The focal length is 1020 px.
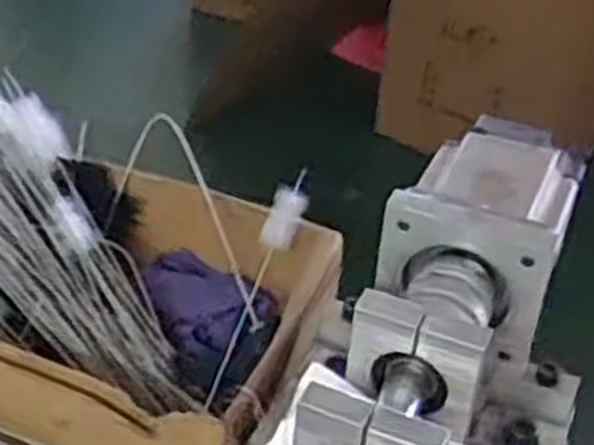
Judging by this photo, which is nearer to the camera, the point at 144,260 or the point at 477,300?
the point at 477,300

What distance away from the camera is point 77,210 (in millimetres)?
638

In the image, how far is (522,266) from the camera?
511 millimetres

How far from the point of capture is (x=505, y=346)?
21.57 inches

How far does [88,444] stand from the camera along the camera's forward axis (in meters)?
0.556

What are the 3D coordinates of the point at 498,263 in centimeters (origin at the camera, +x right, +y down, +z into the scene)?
(10.1, 2.1, 51.8)

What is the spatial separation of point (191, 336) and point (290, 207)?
0.106 metres

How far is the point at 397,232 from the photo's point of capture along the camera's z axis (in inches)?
20.79

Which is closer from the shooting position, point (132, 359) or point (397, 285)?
point (397, 285)

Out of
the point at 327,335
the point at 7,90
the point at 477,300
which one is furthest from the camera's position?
the point at 7,90

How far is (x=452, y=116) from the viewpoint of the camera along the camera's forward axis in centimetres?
256.3

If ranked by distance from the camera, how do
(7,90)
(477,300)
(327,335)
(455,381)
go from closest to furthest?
(455,381) → (477,300) → (327,335) → (7,90)

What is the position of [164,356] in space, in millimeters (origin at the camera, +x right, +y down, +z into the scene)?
(-81, 81, 611)

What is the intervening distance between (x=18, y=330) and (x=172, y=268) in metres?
0.108

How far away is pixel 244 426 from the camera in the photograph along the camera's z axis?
1.705 feet

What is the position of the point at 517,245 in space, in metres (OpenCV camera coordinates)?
(0.109, 0.012, 0.512)

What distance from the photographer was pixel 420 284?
512 mm

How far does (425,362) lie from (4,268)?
27.7 cm

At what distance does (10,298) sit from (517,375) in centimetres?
29.9

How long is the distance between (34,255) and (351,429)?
0.286m

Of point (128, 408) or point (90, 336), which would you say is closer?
point (128, 408)

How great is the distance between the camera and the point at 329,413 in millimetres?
409
